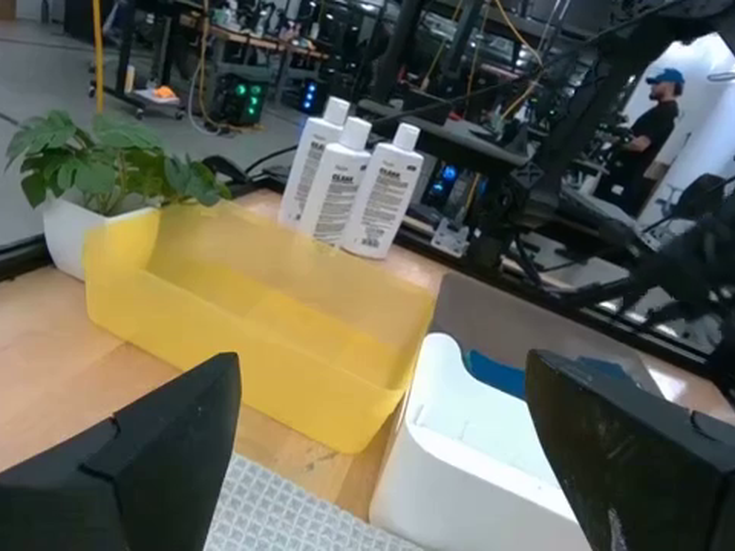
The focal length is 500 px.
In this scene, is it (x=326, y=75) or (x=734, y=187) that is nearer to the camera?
(x=734, y=187)

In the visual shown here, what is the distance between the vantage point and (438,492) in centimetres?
25.0

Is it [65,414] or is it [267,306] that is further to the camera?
[267,306]

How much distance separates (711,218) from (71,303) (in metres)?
0.59

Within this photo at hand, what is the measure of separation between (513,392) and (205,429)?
0.45 meters

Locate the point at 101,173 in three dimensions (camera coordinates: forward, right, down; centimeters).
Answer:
(33.8, -18.8, -7.2)

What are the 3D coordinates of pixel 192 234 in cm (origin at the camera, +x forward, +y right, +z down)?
(44.4, -16.1, -3.7)

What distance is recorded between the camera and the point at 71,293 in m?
0.38

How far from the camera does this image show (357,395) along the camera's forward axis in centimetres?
30.9

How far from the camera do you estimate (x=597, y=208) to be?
1149 mm

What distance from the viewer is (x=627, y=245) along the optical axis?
1.10 meters

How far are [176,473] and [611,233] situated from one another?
3.926 feet

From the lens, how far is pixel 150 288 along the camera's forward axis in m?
0.33

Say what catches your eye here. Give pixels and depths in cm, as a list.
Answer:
- plant [101,153]: 34.8 cm

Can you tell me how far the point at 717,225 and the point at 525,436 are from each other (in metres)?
0.30

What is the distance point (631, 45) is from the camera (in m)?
0.62

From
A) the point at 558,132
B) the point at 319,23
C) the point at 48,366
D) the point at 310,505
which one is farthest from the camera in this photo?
the point at 319,23

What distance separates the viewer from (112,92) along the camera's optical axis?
3.92 meters
